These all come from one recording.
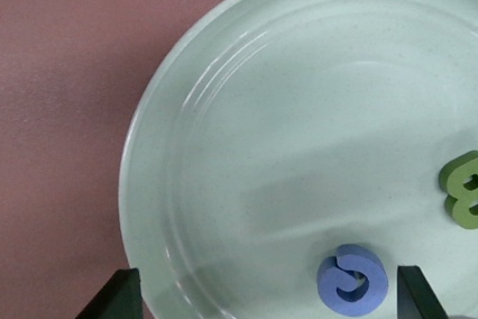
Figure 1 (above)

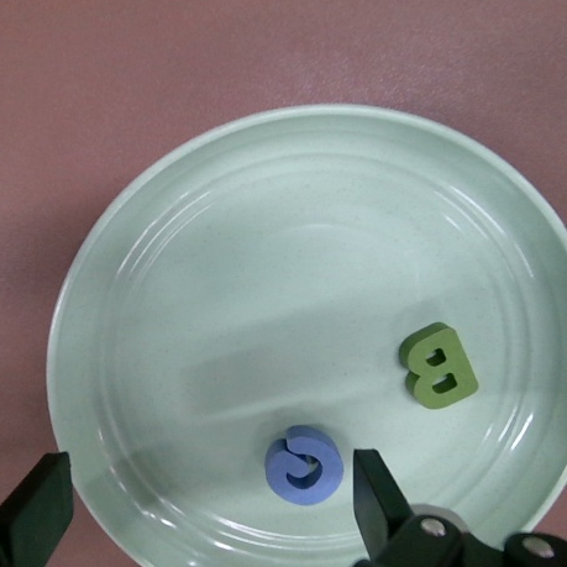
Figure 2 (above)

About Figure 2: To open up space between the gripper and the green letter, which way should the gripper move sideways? left
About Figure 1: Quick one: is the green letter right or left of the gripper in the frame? right
